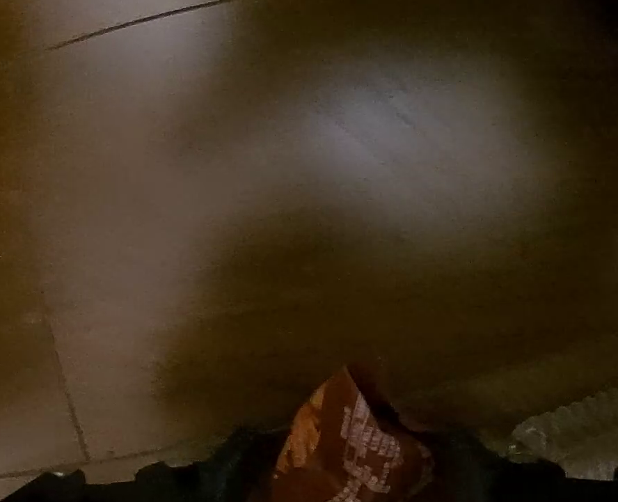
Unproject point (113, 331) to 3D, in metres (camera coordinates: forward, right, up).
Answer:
(0.158, -0.063, -0.024)

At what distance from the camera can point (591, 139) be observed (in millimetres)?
166

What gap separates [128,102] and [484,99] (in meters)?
0.116

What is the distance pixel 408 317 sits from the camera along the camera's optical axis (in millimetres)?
163

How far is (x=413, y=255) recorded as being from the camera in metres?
0.163

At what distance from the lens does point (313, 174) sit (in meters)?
0.161

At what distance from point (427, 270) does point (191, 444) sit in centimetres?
9.5

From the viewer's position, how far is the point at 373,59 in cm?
16.1

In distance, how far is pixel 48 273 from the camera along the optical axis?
0.515 feet

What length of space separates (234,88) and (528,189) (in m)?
0.102

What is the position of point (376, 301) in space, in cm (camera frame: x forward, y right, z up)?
(16.3, 2.1, -1.6)

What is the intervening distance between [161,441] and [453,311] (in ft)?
0.344

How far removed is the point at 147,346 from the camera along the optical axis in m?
0.159

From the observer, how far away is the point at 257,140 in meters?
0.160

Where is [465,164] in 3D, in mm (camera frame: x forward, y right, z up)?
(164, 50, 29)

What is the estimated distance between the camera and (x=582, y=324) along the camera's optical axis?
0.547 feet

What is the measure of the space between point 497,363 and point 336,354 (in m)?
0.055
